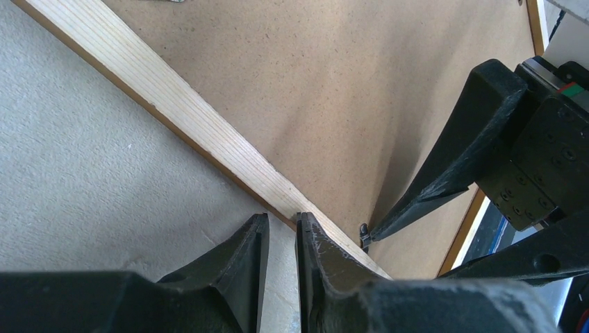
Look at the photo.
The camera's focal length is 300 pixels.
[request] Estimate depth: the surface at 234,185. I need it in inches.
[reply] 5.8in
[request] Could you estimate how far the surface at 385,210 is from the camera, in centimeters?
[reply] 20.9cm
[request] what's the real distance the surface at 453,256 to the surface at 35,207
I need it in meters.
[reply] 0.295m
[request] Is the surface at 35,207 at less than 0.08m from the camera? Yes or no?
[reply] No
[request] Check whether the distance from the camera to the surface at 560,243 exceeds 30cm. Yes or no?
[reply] No
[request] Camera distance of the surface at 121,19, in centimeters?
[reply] 10.3cm
